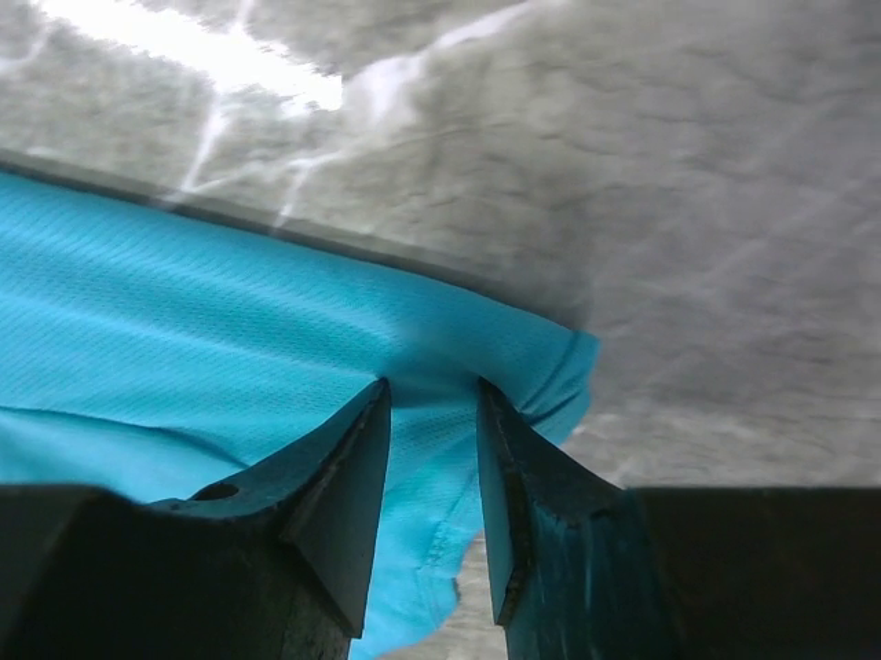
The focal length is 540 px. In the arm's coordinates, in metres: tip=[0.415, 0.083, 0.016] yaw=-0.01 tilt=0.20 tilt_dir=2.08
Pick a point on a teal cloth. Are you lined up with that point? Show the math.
Teal cloth: pixel (175, 347)
Spot straight below the gripper: (431, 394)
Gap right in the image ≈ -0.065 m
Gap up in the image ≈ 0.017 m
Image right, in the arm's axes = (cos(yaw), sin(yaw)) = (cos(-0.01), sin(-0.01)) = (1.000, -0.010)
Image up, in the arm's axes = (-sin(yaw), cos(yaw)) = (0.010, 1.000)
Move = gap right × image right + gap up × image up = -0.065 × (1.000, -0.010) + 0.017 × (0.010, 1.000) = (-0.065, 0.018) m
Goal = tip + move = (0.415, 0.083) + (-0.065, 0.018) = (0.350, 0.101) m
Length of the move = √((-0.065)² + 0.018²) = 0.067 m
Lined up (within 0.02 m)? 0.067 ≥ 0.02, so no
